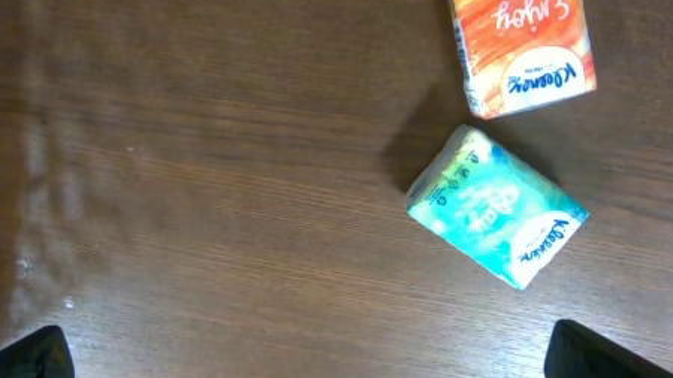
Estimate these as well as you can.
[INFO] lateral correction for the teal packet @ (482, 199): right
[INFO] jaws-to-orange packet @ (522, 36) translation: right: 0.094 m, then up: 0.035 m, then forward: 0.151 m
[INFO] forward reach from the gripper tips to the teal packet @ (482, 199): 0.136 m
